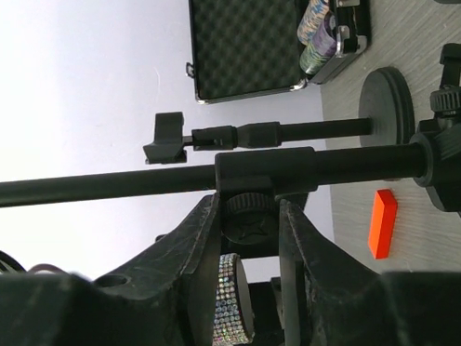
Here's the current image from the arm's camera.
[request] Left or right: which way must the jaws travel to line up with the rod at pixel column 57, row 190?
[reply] left
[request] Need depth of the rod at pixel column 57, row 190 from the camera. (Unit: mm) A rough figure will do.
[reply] 183mm
